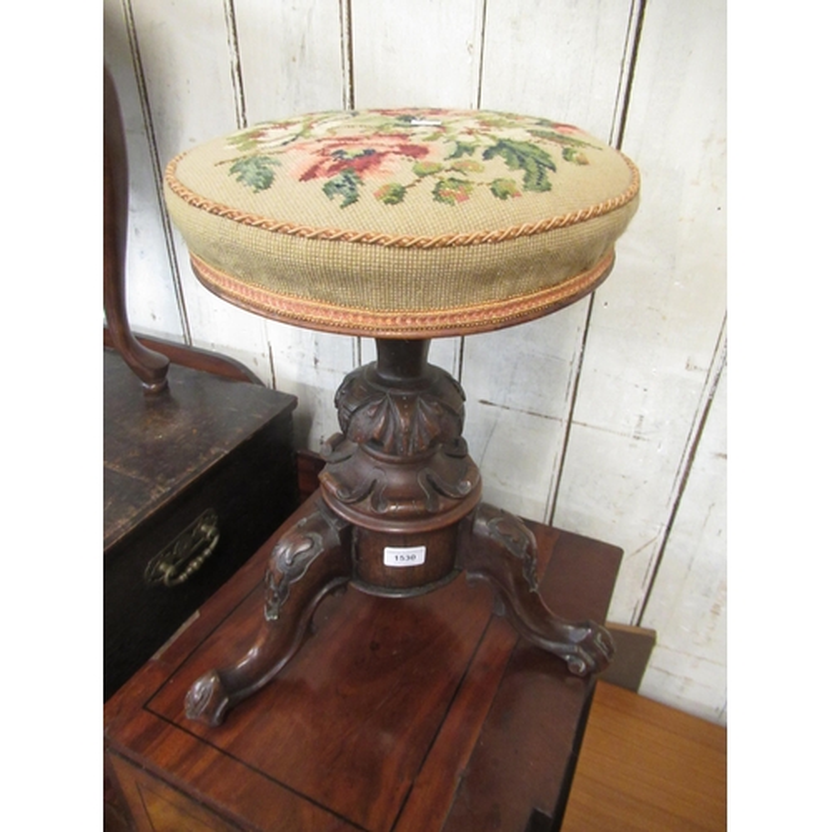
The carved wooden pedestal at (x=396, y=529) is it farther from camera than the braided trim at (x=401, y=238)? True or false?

True.

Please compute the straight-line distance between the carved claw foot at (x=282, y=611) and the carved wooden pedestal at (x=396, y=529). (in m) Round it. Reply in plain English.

Measured point to point, the carved claw foot at (x=282, y=611) and the carved wooden pedestal at (x=396, y=529) are 0.15 metres apart.

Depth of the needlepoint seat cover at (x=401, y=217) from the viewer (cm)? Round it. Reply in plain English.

The needlepoint seat cover at (x=401, y=217) sits 60 centimetres from the camera.

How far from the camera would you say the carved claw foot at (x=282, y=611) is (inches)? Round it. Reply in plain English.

From the lens, the carved claw foot at (x=282, y=611) is about 34 inches away.

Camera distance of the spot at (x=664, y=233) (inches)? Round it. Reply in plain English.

From where the picture was taken, the spot at (x=664, y=233) is about 37 inches away.

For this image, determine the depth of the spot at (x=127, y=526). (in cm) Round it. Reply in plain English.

From the lens, the spot at (x=127, y=526) is about 95 centimetres away.

